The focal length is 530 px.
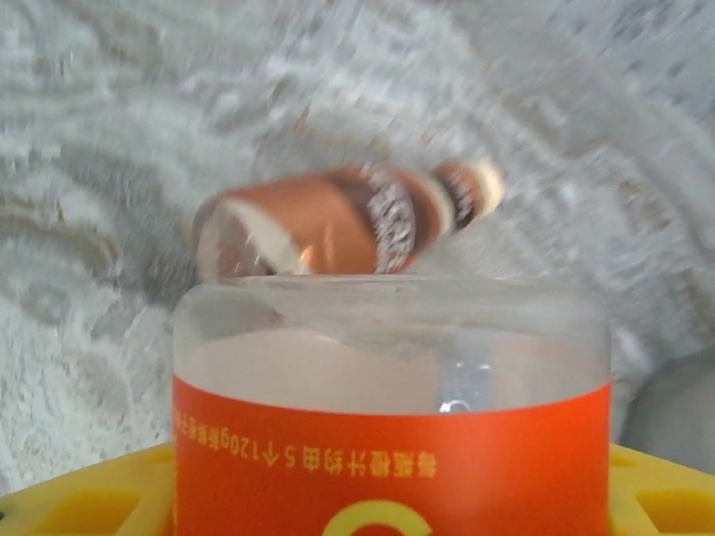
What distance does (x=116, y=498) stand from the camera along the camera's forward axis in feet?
0.235

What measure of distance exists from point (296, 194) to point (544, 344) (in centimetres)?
15.0

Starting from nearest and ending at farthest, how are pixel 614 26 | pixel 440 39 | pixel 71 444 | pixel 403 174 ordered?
pixel 71 444
pixel 403 174
pixel 440 39
pixel 614 26

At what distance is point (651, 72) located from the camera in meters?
0.451

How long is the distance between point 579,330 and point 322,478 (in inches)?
1.39

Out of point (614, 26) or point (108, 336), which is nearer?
point (108, 336)

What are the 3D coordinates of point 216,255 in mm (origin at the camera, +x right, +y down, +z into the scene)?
(-55, -5, 208)

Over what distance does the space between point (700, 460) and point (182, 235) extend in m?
0.266

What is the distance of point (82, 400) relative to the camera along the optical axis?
7.98 inches

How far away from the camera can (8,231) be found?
0.708 ft

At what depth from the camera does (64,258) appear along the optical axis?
0.220 meters

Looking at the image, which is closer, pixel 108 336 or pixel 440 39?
pixel 108 336

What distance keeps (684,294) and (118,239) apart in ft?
1.175

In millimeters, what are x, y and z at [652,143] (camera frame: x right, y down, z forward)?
(240, -101, 412)

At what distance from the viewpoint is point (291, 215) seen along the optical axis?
0.191 m

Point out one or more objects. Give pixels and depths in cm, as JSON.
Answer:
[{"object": "orange-labelled bottle", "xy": [391, 447], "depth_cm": 5.2}, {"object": "brown bottle", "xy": [347, 220], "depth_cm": 20.4}]

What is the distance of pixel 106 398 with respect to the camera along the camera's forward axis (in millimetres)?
206

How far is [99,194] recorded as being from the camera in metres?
0.235
